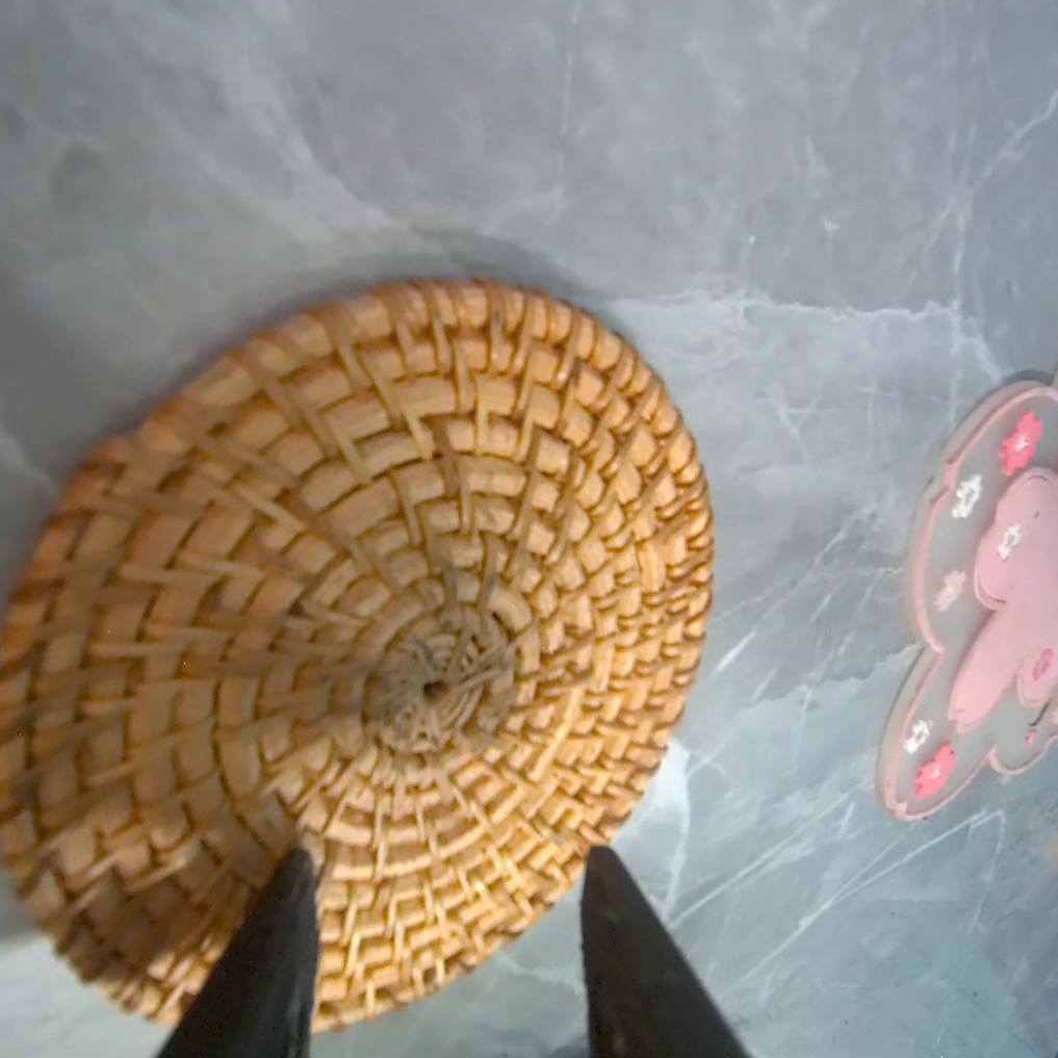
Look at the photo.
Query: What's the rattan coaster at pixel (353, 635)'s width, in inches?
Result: 4.1in
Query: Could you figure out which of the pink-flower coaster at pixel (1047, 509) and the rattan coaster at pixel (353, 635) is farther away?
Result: the pink-flower coaster
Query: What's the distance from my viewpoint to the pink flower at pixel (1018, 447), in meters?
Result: 0.175m
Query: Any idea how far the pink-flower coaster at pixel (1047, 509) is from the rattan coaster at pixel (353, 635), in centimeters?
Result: 20.4cm
